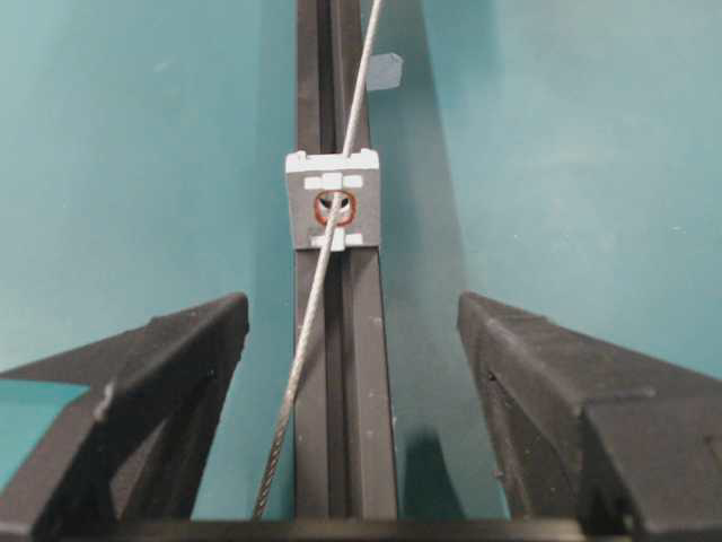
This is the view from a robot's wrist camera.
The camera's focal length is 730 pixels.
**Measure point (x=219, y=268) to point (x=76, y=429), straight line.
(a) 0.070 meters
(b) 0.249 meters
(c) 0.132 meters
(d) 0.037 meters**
(c) 0.132 meters

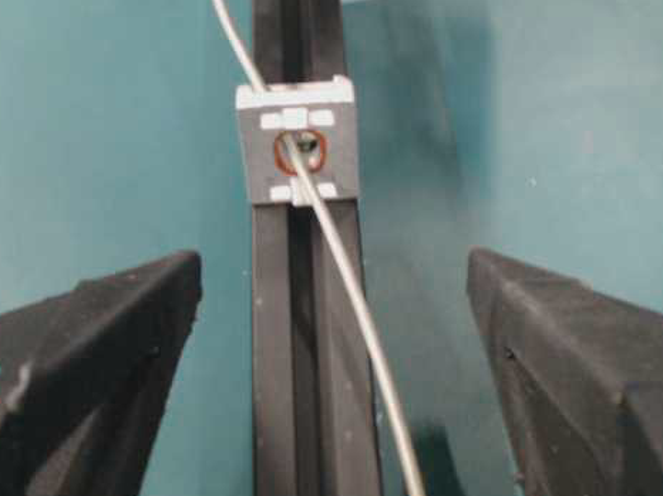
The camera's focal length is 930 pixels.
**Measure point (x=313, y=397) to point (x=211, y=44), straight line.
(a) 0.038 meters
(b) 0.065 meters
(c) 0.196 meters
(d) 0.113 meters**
(d) 0.113 meters

